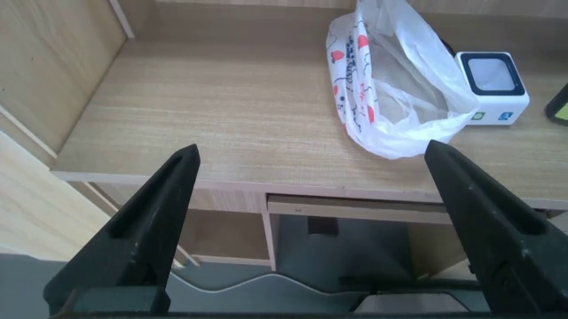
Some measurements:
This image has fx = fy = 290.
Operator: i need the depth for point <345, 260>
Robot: The depth is 39.4 inches.
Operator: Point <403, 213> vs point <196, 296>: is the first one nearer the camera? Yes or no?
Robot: yes
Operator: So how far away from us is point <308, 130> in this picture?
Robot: Maybe 18.0 inches.
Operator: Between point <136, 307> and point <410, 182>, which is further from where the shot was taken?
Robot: The more distant is point <410, 182>.
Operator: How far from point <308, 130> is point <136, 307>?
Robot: About 16.1 inches, straight-line.
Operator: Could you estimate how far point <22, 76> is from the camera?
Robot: Estimated at 14.6 inches.
